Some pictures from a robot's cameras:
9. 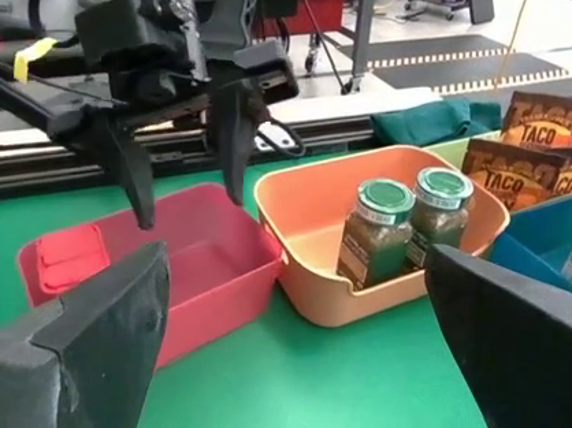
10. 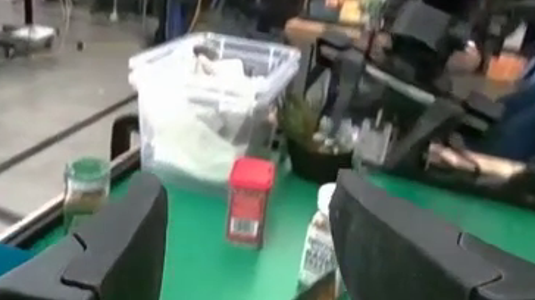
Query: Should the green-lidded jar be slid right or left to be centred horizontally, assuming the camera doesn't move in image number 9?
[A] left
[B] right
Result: A
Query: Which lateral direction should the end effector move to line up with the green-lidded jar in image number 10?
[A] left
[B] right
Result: A
